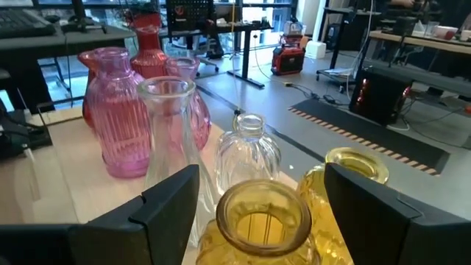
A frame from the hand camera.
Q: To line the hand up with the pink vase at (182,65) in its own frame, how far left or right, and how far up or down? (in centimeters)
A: 6.9 centimeters to the left, 3.4 centimeters up
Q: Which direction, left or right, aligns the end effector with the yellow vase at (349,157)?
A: right
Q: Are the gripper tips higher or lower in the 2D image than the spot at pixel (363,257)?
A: higher
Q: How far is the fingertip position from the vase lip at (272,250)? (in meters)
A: 0.035 meters
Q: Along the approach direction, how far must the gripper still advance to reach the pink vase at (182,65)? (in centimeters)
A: 15.3 centimeters
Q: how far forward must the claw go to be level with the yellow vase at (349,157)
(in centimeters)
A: 3.6 centimeters
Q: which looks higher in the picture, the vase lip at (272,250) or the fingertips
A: the fingertips
